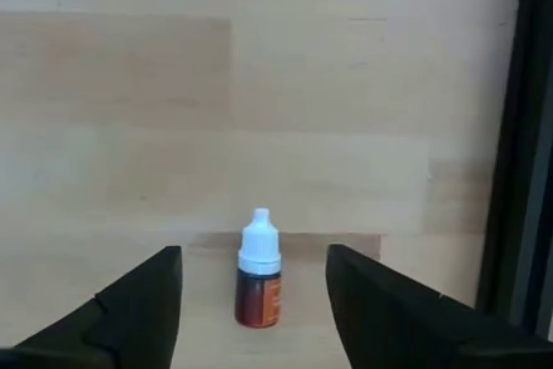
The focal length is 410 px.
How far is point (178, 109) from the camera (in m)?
0.169
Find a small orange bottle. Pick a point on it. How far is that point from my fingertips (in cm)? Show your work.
Where the fingertips would meet: pixel (264, 267), depth ≈ 10.9 cm
Small orange bottle: pixel (258, 255), depth ≈ 16.7 cm
Ahead = object depth - fingertip depth = 16.7 - 10.9 = 5.8 cm
Right of the fingertips ≈ 0.3 cm
Down from the fingertips ≈ 0.5 cm
Straight-line distance = sqrt(ahead^2 + right^2 + down^2) = sqrt(5.8^2 + 0.3^2 + 0.5^2) = 5.8 cm
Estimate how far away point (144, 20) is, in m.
0.162
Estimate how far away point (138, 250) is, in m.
0.180
